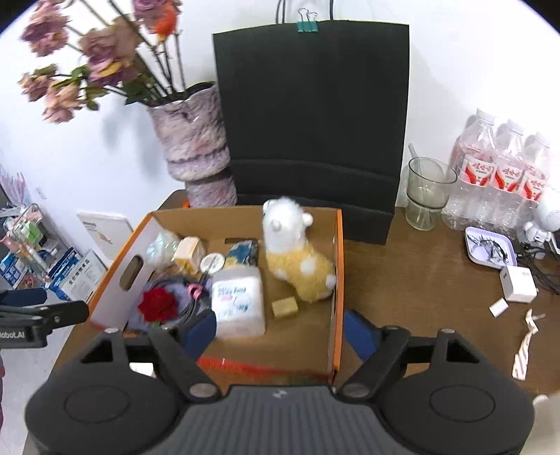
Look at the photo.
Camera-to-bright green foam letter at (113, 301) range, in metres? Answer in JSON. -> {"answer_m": null}
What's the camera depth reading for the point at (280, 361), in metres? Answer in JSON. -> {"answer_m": 0.285}
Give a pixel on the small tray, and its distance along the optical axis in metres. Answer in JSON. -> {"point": [490, 246], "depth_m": 0.340}
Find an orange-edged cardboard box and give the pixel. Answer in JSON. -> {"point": [337, 280]}
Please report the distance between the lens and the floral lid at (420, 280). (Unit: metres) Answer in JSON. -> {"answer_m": null}
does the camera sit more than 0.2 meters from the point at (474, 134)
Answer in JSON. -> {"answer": true}
